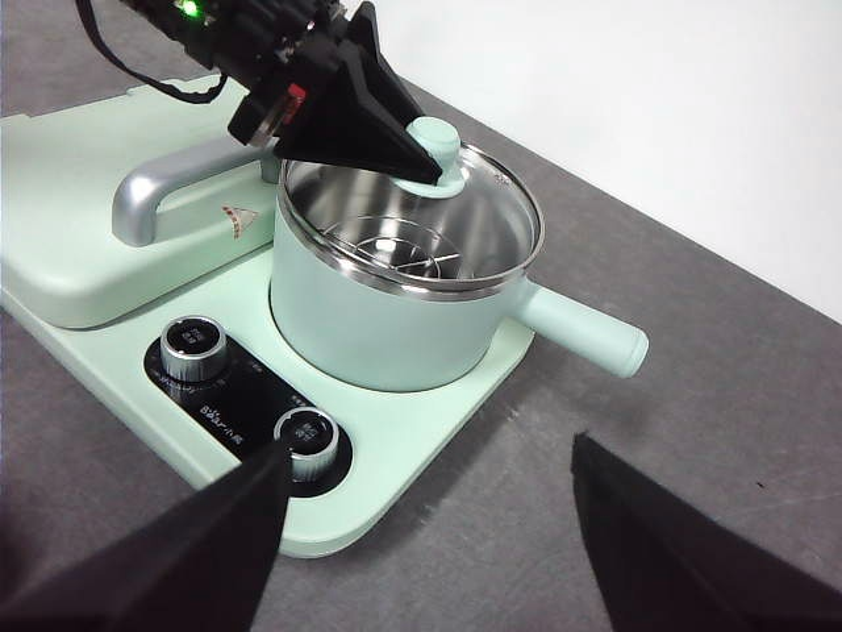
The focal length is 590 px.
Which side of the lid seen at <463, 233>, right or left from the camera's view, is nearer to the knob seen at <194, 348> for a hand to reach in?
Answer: left
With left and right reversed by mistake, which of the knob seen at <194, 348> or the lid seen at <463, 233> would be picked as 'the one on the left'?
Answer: the lid
